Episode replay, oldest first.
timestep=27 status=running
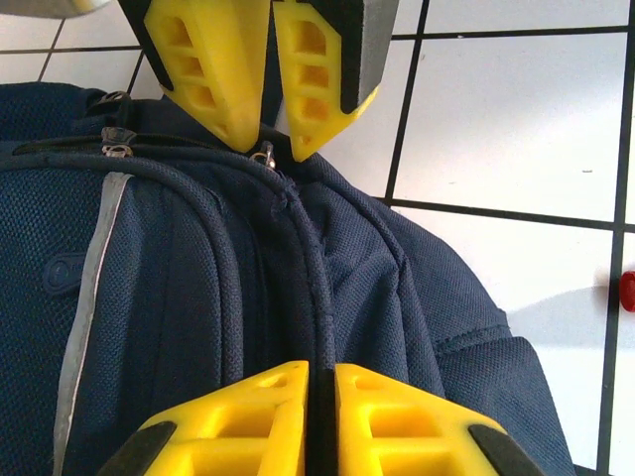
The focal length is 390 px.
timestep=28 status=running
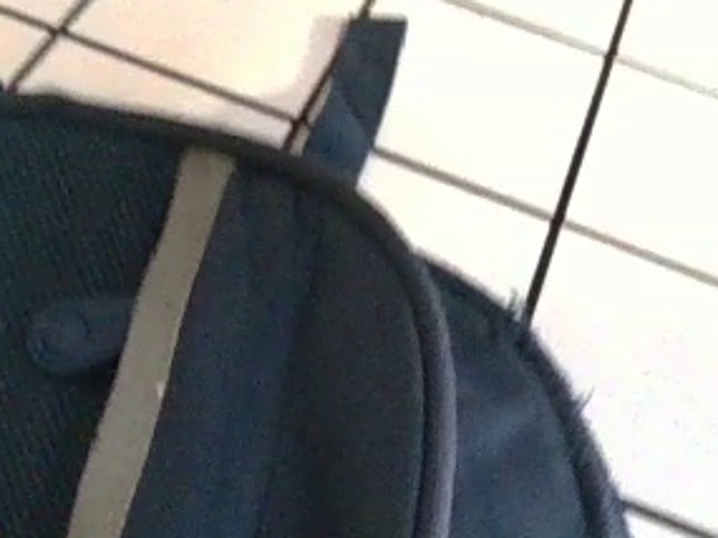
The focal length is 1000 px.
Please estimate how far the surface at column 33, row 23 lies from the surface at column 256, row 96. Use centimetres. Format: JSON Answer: {"result_cm": 9.1}
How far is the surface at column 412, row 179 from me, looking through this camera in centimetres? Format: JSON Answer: {"result_cm": 36.6}
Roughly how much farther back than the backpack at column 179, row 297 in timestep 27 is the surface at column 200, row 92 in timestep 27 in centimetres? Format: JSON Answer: {"result_cm": 2.8}
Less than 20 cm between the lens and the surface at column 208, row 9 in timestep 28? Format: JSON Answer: {"result": false}
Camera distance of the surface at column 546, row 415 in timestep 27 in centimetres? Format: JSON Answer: {"result_cm": 12.9}
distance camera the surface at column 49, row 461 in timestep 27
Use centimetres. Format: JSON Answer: {"result_cm": 11.7}
